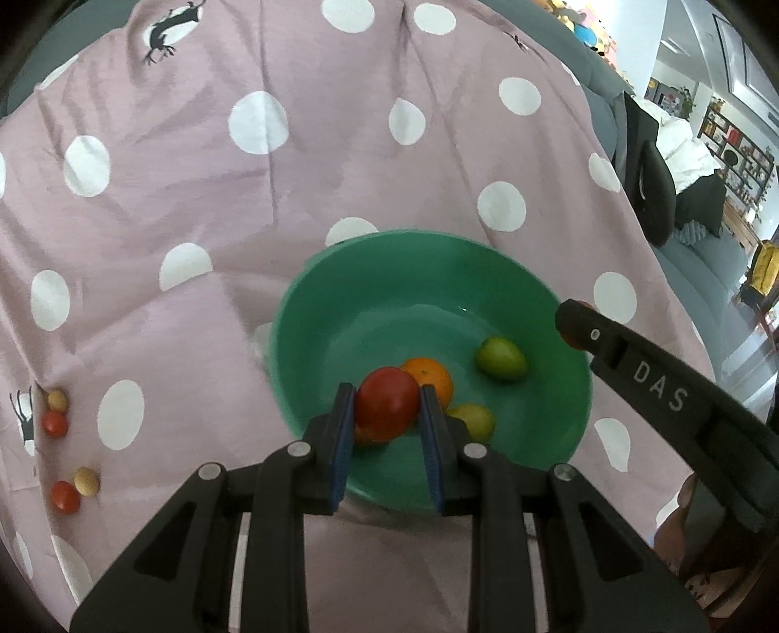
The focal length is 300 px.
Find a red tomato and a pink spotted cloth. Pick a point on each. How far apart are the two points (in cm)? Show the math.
Red tomato: at (388, 396), depth: about 11.3 cm
Pink spotted cloth: at (174, 176), depth: about 22.0 cm
Difference in the image plane: about 27.9 cm
Depth difference = 22.0 - 11.3 = 10.7 cm
Total distance = sqrt(difference in the image plane^2 + depth difference^2) = sqrt(27.9^2 + 10.7^2) = 29.9 cm
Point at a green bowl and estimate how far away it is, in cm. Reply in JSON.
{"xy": [380, 300], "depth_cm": 26.2}
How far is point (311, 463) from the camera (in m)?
0.074
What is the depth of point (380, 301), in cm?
26.3
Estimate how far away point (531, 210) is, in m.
0.341
